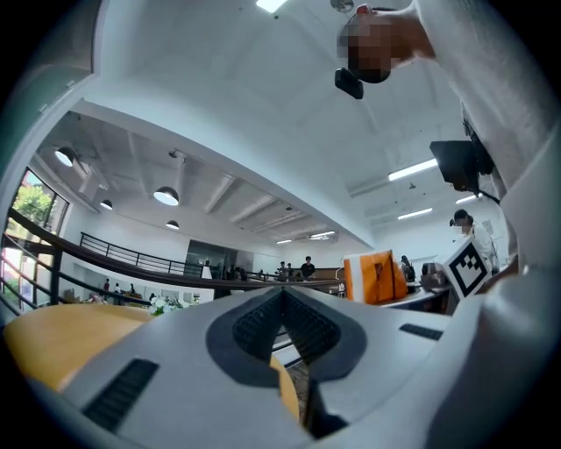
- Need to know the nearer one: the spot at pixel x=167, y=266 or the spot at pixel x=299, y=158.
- The spot at pixel x=299, y=158.
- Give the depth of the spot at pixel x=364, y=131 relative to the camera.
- 2.04m.
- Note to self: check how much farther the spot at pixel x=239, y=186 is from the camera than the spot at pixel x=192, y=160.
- 1.07m.
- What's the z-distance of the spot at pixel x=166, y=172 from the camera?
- 3.16m.
